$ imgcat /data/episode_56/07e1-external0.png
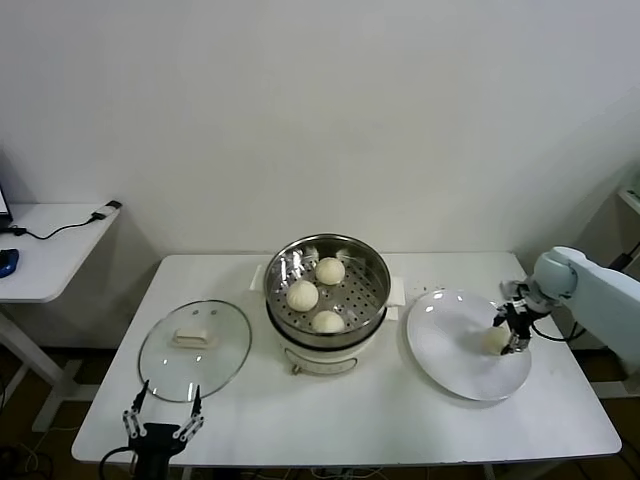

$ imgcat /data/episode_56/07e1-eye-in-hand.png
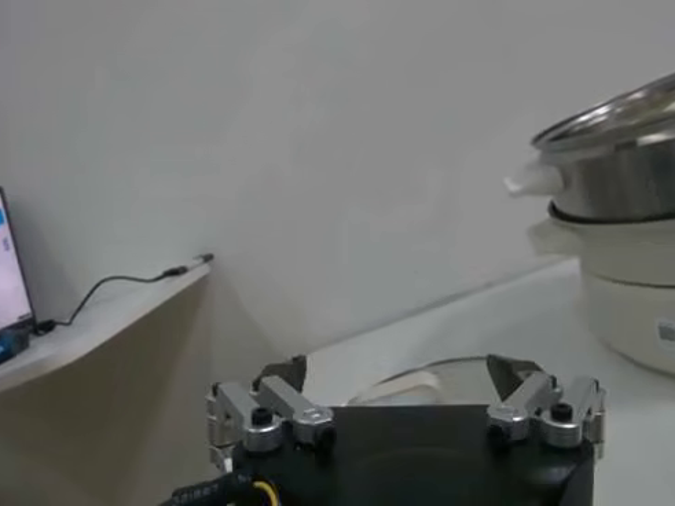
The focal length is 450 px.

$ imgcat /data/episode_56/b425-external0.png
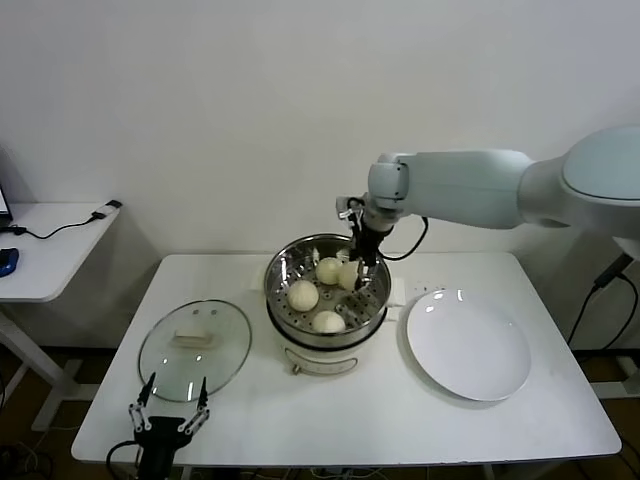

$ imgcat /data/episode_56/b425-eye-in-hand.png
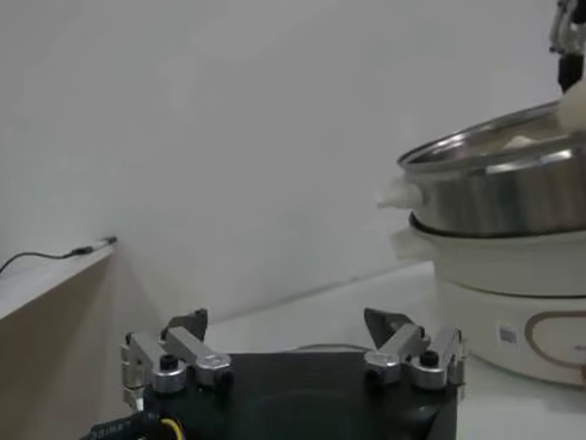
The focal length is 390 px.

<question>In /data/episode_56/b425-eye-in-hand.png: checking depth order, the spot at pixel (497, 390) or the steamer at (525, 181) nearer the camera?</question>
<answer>steamer at (525, 181)</answer>
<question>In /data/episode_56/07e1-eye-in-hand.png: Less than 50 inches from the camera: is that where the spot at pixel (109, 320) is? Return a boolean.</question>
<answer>true</answer>
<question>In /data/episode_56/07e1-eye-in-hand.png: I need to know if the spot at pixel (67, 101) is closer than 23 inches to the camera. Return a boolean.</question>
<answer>false</answer>
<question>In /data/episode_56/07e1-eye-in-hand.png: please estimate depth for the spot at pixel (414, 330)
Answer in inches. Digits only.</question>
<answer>26.3</answer>
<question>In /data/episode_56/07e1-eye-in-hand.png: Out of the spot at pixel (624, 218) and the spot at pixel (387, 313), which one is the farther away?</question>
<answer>spot at pixel (387, 313)</answer>
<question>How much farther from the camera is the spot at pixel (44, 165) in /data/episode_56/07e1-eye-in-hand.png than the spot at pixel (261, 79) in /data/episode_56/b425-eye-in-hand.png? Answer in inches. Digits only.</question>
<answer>4.5</answer>
